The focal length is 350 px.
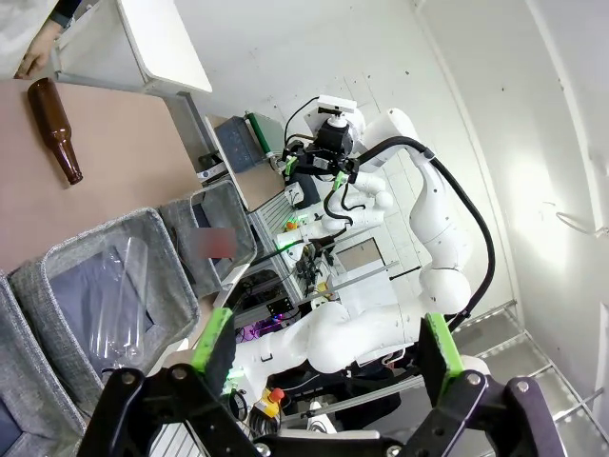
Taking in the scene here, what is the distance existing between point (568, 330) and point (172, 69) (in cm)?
356.6

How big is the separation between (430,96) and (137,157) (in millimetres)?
2778

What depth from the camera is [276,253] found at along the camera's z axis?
1.879 metres

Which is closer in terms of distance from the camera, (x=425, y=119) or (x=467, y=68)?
(x=467, y=68)

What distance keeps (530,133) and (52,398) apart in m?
2.894

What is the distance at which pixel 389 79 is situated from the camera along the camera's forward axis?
277.1 centimetres

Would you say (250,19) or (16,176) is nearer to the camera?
(16,176)

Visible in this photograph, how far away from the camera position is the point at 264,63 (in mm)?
2740

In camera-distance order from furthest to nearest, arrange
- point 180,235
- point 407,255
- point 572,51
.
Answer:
point 407,255 → point 572,51 → point 180,235

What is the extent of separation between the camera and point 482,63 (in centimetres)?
228.5

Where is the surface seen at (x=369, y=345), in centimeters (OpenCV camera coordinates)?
(15.9, 27.3, 80.8)

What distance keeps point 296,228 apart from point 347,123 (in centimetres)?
154.5

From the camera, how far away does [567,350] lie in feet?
8.247

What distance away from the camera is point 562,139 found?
1835 mm

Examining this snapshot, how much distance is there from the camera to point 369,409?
272.1cm

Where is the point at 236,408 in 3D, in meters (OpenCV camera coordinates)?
(-0.176, 0.453, 0.804)

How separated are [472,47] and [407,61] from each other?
0.611 meters

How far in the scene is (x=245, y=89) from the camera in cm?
284.4

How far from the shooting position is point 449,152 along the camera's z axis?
2949 millimetres

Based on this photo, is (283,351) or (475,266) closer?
(283,351)

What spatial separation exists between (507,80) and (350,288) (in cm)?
194.9

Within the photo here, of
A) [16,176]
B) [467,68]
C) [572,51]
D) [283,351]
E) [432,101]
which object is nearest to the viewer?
[16,176]

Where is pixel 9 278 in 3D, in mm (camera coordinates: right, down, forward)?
(-370, 56, 315)
